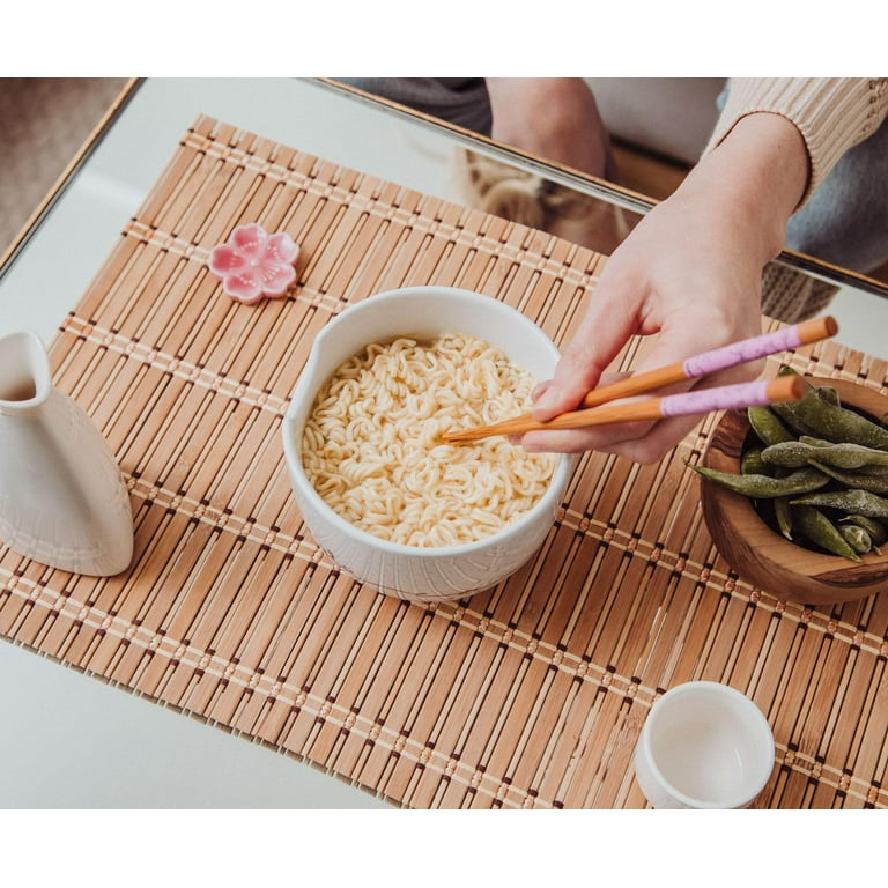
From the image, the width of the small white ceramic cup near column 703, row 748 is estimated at 2.4 in.
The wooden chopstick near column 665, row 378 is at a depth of 26.1 in.
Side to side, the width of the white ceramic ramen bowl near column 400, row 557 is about 5.4 in.
